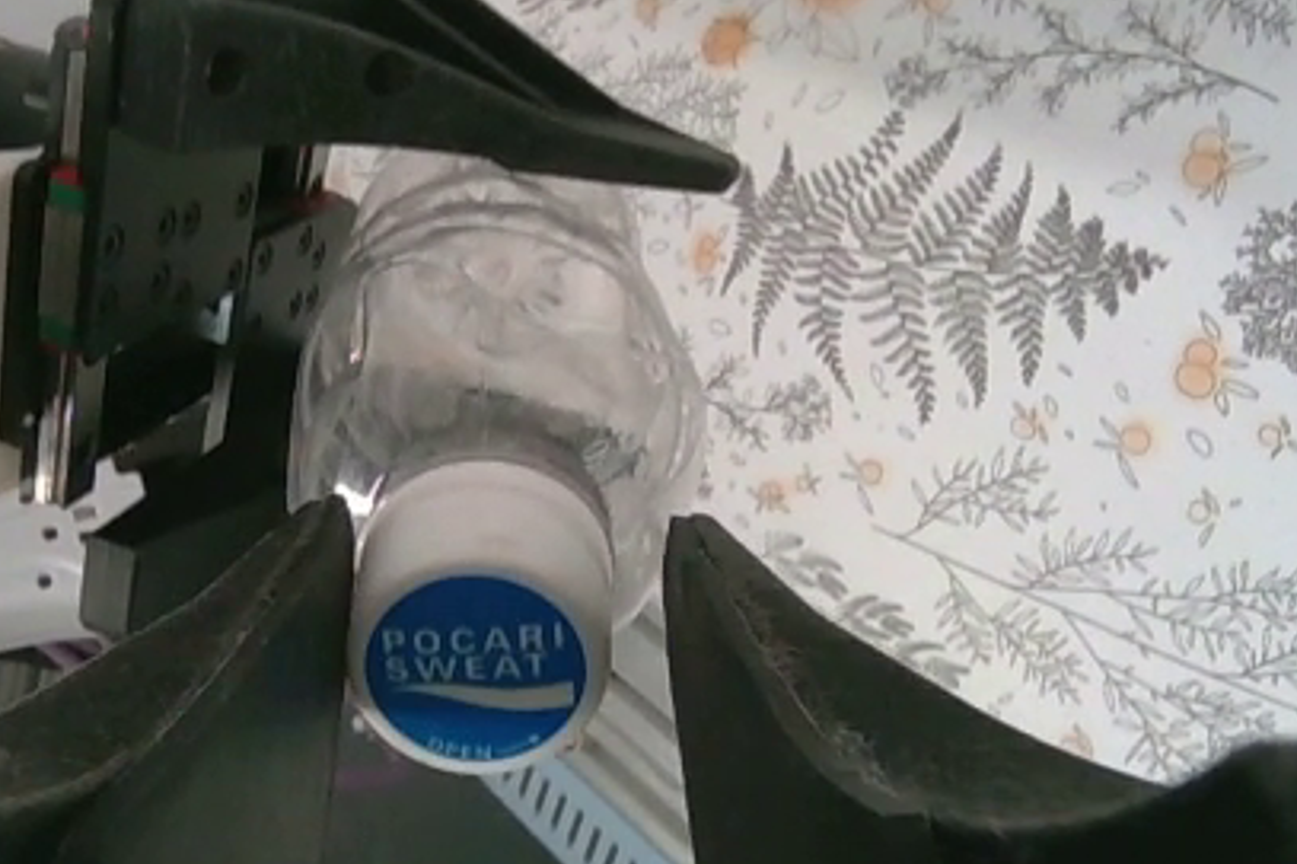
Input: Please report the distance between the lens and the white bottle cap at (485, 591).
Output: 12.6 cm
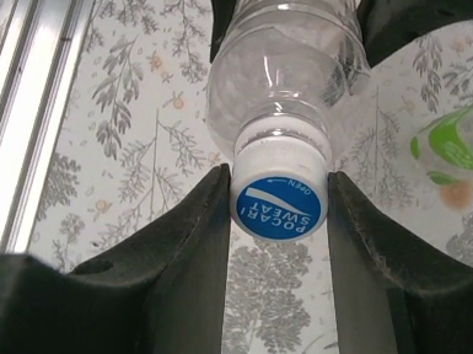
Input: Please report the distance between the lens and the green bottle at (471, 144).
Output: 39.2 cm
